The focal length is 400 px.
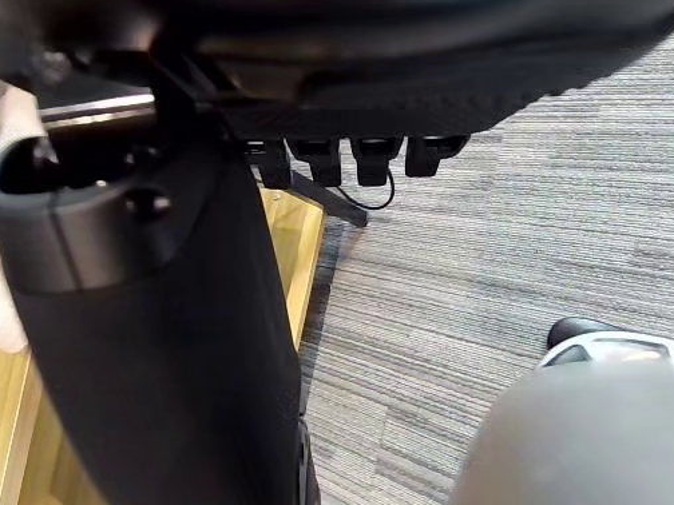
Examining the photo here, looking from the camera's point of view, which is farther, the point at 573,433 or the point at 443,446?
the point at 443,446

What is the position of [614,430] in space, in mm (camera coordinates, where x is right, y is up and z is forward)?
(68, -43, 101)

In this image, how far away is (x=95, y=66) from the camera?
0.047 m

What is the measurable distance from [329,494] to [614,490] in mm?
629

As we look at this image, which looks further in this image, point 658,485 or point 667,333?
point 667,333

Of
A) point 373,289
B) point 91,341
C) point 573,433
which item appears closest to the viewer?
point 91,341

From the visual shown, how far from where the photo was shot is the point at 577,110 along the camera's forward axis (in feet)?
1.836

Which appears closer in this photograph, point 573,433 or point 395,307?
point 573,433

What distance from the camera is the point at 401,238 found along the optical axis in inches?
25.67

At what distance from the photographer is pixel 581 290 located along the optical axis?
1.740 feet

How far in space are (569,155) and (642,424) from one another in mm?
544

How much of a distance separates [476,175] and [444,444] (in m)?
0.392

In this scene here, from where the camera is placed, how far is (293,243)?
0.603m

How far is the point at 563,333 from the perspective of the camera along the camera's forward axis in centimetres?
52.6

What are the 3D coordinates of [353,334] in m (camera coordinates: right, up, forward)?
(0.028, -0.136, 0.668)

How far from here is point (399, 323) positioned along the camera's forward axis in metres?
0.635

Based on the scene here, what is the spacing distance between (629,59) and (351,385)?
25.82 inches

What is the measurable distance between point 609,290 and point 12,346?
1.996 ft

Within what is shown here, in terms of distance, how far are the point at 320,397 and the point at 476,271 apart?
32.8 cm

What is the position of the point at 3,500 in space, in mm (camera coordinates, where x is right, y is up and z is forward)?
(-242, -180, 287)

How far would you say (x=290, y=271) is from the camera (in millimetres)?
606

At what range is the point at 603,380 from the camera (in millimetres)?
122

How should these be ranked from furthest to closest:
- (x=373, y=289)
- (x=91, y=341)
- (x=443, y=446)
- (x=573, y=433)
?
(x=373, y=289) → (x=443, y=446) → (x=573, y=433) → (x=91, y=341)
